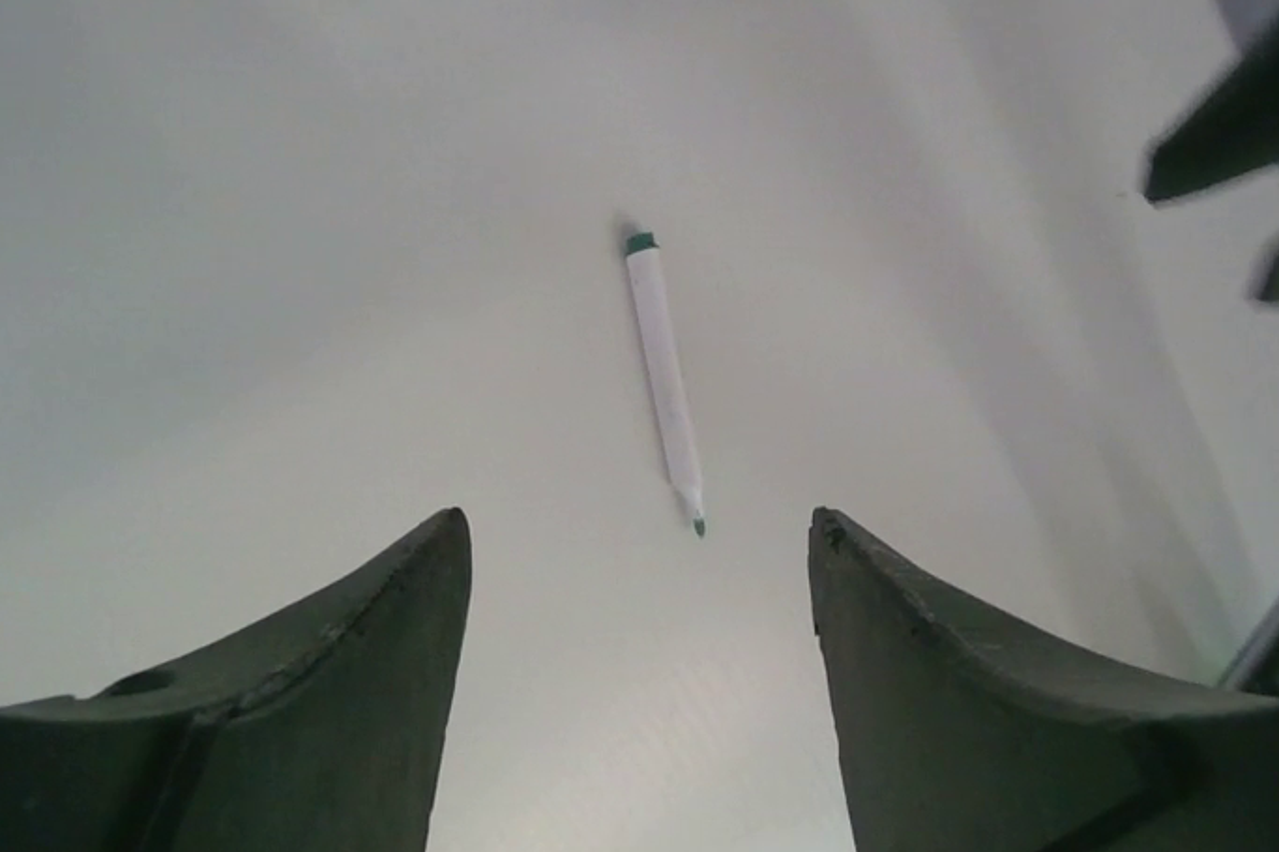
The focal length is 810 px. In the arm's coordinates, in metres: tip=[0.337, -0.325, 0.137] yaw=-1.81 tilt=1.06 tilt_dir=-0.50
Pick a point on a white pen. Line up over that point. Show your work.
White pen: at (641, 257)
Spot straight below the gripper: (480, 528)
Error right in the image ≈ 0.056 m
Error up in the image ≈ 0.097 m
Image right, in the arm's axes = (cos(yaw), sin(yaw)) = (cos(-1.81), sin(-1.81)) = (-0.237, -0.972)
Image up, in the arm's axes = (-sin(yaw), cos(yaw)) = (0.972, -0.237)
Move = error right × image right + error up × image up = 0.056 × (-0.237, -0.972) + 0.097 × (0.972, -0.237) = (0.081, -0.077) m
Target = tip + move = (0.337, -0.325) + (0.081, -0.077) = (0.418, -0.402) m
Distance to move = √(0.081² + (-0.077)²) = 0.112 m
Already lined up (within 0.02 m)? 0.112 ≥ 0.02, so no
